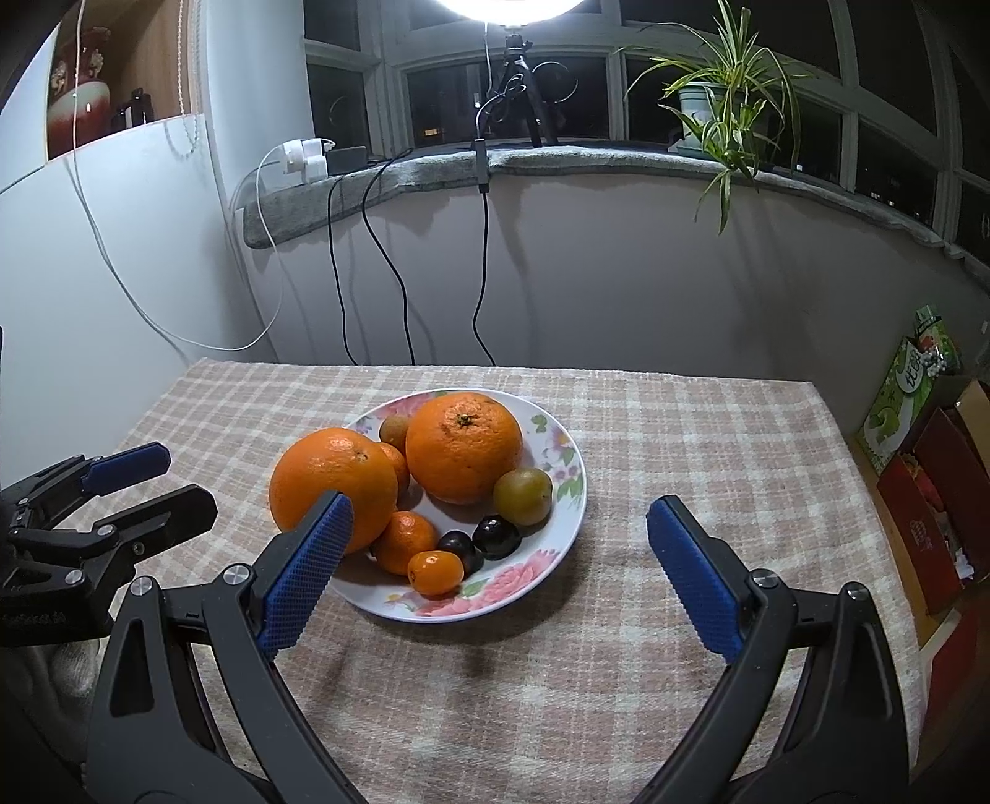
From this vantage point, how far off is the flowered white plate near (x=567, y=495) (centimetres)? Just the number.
21.0
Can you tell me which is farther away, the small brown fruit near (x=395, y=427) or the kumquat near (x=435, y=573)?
small brown fruit
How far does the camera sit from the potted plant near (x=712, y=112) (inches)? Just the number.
10.2
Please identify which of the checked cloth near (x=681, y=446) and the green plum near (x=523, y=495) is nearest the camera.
green plum
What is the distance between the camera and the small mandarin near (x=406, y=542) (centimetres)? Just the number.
18.3
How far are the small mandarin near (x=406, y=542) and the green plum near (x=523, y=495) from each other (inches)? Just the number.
2.6
